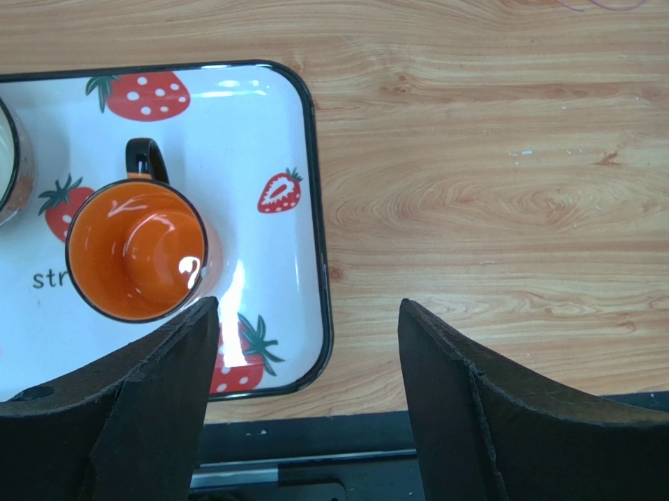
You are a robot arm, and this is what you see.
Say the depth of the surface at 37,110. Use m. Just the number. 0.352
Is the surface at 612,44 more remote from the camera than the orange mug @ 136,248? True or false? true
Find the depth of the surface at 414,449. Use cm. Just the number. 37.6
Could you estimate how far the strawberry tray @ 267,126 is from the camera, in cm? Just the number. 37.1
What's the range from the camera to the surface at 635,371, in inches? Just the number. 15.7
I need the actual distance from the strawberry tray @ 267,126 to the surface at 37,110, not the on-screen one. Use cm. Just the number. 18.7
